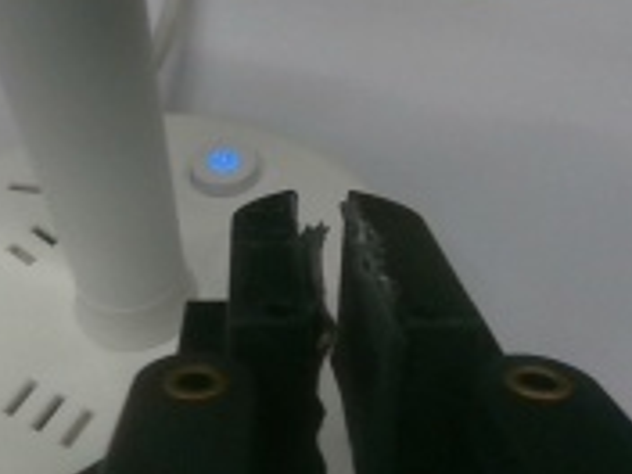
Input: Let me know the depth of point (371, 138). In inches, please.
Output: 9.1
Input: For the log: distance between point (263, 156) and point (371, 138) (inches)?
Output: 2.3
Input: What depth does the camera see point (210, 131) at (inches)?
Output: 7.3
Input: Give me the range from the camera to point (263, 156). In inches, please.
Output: 7.1
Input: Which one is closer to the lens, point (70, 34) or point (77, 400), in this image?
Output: point (70, 34)
